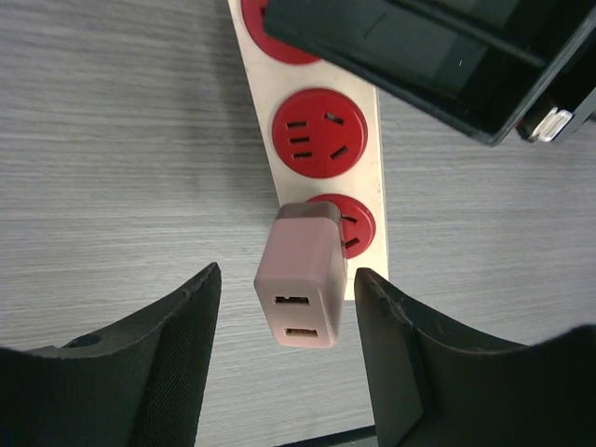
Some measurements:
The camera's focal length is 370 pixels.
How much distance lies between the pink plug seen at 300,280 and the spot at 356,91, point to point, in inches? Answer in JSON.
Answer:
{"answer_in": 2.6}
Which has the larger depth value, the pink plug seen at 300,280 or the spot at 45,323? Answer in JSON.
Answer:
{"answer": "spot at 45,323"}
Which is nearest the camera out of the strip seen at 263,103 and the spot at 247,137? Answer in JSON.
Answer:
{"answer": "strip seen at 263,103"}
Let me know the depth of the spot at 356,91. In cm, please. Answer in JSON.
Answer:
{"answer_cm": 12.4}
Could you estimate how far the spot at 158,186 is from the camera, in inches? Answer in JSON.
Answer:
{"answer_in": 6.7}
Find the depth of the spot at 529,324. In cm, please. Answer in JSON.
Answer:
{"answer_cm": 33.7}
